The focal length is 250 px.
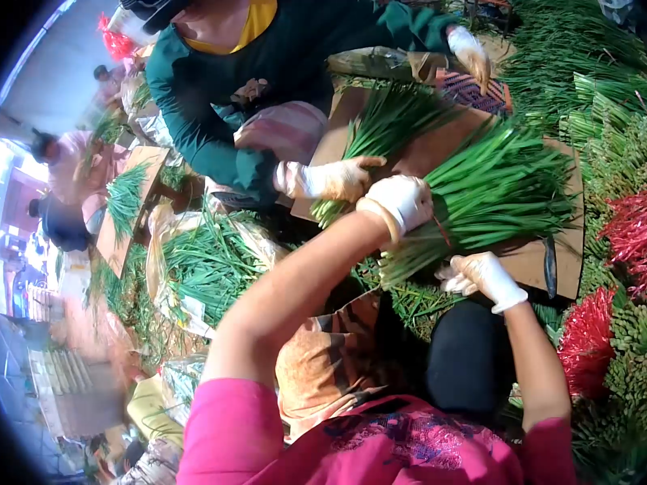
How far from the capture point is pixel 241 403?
0.545ft

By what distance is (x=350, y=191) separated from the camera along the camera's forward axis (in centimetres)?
44.4

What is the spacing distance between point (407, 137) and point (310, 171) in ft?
0.77

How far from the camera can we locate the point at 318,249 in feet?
0.89

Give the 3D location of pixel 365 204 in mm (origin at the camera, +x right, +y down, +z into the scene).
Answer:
(54, -49, 315)

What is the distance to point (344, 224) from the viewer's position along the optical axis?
0.30 m

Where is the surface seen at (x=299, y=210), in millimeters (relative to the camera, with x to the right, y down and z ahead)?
(-49, -66, 514)

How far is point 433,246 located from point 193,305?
2.221ft

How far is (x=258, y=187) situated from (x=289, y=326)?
26.5 cm

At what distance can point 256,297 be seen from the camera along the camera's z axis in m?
0.24

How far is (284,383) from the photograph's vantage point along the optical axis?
40.3 centimetres

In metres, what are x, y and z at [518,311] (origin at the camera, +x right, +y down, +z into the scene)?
(0.273, 0.099, 0.263)

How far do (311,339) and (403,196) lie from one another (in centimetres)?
28.2

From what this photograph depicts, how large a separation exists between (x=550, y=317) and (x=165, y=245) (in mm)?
1241

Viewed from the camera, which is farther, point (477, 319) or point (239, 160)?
point (239, 160)

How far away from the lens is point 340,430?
0.698 ft

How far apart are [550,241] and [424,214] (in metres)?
0.32

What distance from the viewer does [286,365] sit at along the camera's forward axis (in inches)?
15.77

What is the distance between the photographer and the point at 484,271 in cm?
30.7
